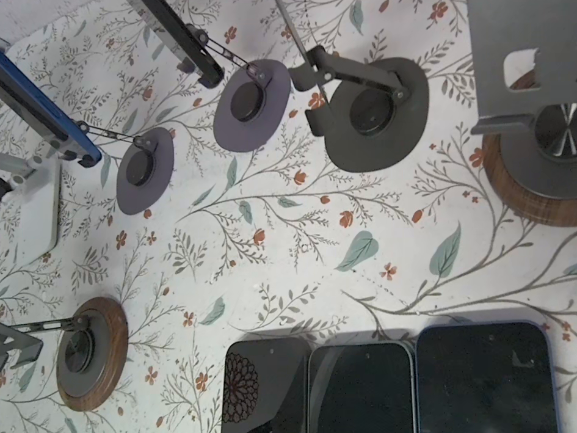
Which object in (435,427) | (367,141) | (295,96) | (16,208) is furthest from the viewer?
(16,208)

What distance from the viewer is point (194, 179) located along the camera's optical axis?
399 millimetres

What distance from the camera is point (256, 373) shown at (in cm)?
28.4

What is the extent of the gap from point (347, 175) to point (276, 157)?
0.073 meters

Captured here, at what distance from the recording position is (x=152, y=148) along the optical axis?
44.8cm

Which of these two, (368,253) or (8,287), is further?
(8,287)

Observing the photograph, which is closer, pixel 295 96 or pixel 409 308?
pixel 409 308

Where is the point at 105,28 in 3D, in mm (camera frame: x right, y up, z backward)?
(-221, 219, -591)

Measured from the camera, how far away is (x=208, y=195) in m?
0.381

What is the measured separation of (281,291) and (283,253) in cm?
2.7

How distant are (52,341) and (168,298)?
16.8cm

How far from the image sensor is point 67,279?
0.479 meters

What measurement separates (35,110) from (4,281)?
0.285m

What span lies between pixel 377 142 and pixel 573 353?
6.87 inches

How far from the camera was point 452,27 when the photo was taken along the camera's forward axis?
277 millimetres

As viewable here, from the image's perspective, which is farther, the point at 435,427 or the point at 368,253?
the point at 368,253

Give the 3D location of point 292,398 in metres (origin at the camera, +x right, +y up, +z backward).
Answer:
(0.004, -0.109, -0.261)

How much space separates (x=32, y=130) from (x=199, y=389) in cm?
46.7

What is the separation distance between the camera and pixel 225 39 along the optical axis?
43.1 cm

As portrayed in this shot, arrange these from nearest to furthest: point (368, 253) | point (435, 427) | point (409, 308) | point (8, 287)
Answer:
point (435, 427) → point (409, 308) → point (368, 253) → point (8, 287)

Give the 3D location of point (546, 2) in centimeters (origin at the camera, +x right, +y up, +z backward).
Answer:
(9.8, 7.6, -14.4)

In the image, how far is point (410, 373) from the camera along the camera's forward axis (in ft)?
0.716

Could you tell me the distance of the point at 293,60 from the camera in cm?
36.4
